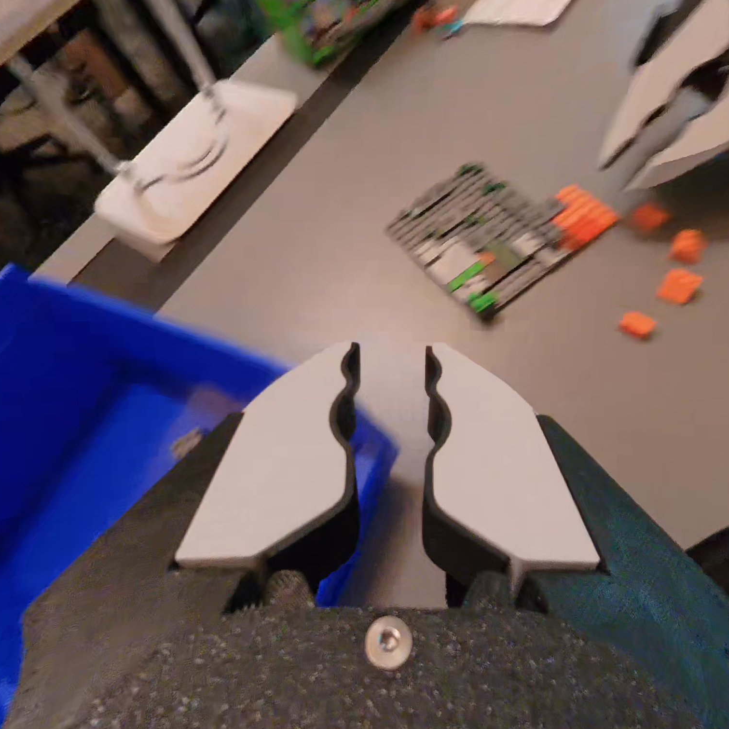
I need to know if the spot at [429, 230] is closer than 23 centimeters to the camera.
no

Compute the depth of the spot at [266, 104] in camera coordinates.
around 47.1 centimeters

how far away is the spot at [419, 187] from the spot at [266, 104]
around 24.9 centimeters

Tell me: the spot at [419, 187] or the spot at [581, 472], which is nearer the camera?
the spot at [581, 472]

